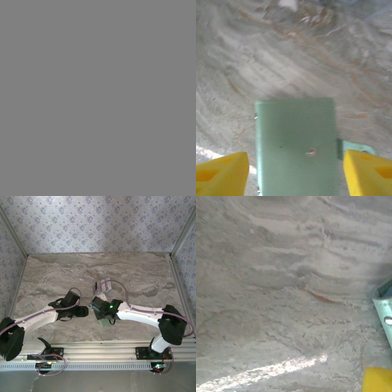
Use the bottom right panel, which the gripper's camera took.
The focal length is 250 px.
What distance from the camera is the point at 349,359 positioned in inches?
6.68

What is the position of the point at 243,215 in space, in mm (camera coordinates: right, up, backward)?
(-27, 41, -129)

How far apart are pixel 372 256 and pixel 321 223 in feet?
0.142

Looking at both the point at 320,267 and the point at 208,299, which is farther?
the point at 320,267

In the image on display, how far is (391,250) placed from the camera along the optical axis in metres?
0.175

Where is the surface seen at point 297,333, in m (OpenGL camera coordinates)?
(0.002, -0.023, -0.151)

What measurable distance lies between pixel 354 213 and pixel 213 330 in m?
0.110

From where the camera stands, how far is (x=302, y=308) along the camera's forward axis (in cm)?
15.1

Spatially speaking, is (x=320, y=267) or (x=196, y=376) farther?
(x=320, y=267)

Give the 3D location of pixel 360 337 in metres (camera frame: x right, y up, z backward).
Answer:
(0.044, -0.029, -0.172)

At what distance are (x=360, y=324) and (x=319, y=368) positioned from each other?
0.040 metres

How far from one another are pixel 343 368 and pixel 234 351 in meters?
0.074

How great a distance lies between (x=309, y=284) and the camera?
0.494ft

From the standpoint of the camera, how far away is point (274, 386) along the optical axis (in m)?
0.148

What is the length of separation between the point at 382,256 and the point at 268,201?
0.085m

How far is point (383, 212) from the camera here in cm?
16.8

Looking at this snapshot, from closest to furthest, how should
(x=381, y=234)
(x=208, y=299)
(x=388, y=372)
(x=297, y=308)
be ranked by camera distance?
(x=388, y=372) → (x=208, y=299) → (x=297, y=308) → (x=381, y=234)

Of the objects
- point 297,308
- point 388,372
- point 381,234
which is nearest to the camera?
point 388,372

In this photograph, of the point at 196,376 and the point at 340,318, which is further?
the point at 340,318

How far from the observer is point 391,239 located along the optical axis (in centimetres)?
17.4

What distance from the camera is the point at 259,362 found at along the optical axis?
143mm

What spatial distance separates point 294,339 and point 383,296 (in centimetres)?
6.3

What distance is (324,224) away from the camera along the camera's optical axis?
15.1 cm
